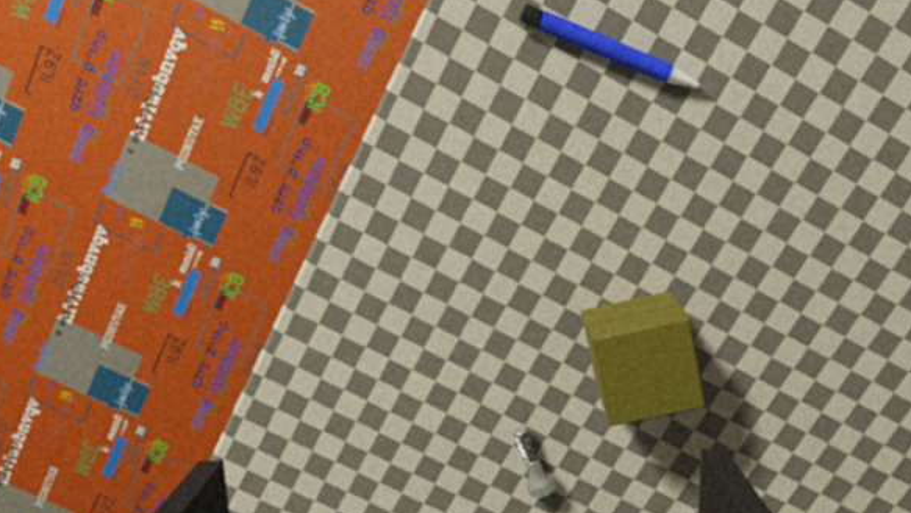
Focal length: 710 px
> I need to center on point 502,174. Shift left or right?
Right.
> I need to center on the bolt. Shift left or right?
Right.
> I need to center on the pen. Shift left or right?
Right.
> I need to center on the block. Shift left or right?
Right.
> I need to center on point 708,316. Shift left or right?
Right.
